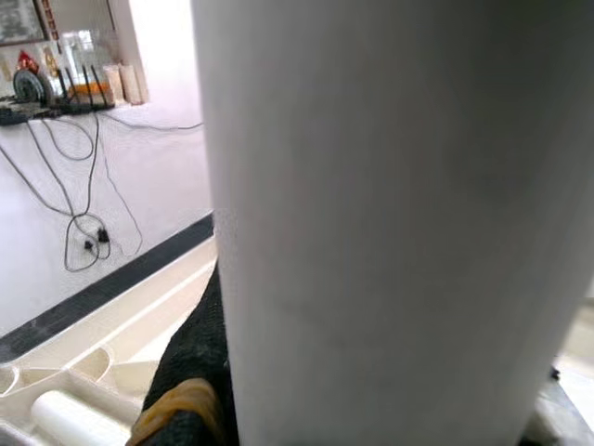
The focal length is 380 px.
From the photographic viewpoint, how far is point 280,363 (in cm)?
5.8

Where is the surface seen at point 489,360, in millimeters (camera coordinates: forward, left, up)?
(53, -28, -20)

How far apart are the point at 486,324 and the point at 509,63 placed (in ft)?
0.11

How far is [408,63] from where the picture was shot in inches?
1.59

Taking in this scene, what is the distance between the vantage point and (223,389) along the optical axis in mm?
67

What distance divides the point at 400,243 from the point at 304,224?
0.040ft

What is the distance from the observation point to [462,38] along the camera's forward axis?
0.04 m

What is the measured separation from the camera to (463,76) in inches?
1.57

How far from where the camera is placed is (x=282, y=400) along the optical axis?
6.0 centimetres

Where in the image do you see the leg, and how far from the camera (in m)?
(390,224), 0.045 m

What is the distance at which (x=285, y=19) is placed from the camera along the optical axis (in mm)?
43

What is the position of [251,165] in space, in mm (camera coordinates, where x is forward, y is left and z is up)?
(50, 6, 7)

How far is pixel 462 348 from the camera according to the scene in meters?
0.05

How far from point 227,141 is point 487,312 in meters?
0.04
